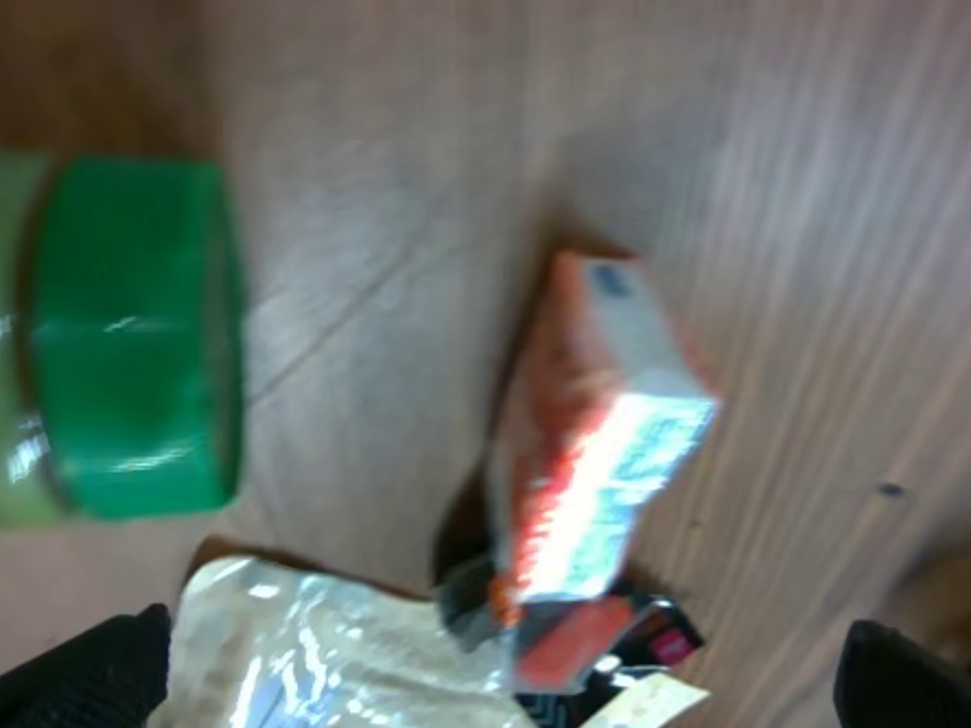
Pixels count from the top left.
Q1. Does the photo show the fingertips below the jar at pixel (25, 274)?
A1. Yes.

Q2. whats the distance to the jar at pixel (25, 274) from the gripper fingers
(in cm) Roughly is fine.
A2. 8 cm from the fingertips.

